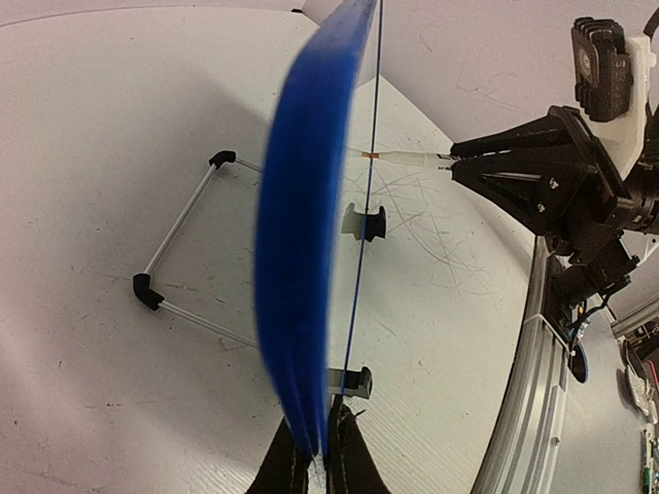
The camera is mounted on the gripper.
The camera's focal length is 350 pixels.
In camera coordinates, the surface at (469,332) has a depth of 34.1 cm.
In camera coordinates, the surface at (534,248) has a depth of 57.5 cm.
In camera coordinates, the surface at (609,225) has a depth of 15.3 cm.
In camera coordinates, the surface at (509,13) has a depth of 49.4 cm.
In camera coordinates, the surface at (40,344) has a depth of 15.1 cm.
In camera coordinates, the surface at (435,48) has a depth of 61.1 cm.
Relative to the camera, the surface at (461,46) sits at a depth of 57.8 cm.
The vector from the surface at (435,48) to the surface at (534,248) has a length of 43.8 cm.
